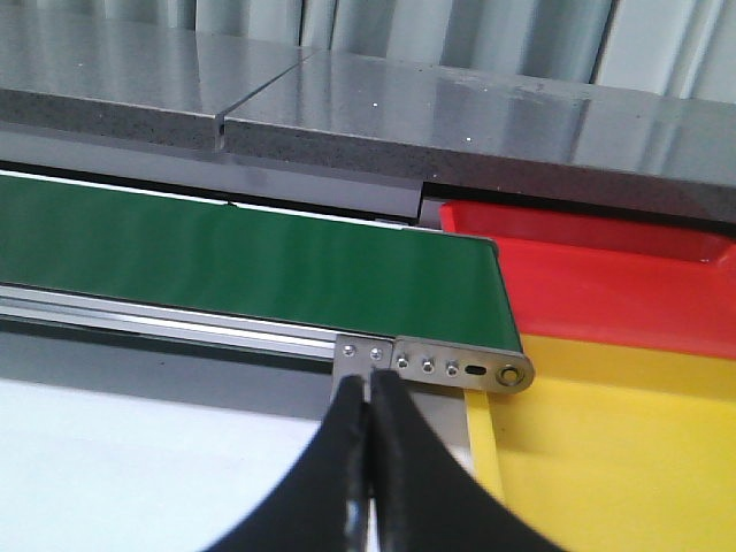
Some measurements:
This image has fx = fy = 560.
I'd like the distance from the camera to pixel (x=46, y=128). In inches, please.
24.5
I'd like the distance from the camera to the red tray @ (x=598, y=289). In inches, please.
21.9
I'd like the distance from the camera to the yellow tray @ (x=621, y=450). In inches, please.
14.1
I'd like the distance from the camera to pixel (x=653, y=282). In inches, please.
22.9
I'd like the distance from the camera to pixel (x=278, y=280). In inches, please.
14.4
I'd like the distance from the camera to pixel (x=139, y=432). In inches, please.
13.1
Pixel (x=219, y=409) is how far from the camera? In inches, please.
14.0
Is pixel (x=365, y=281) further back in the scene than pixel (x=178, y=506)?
yes
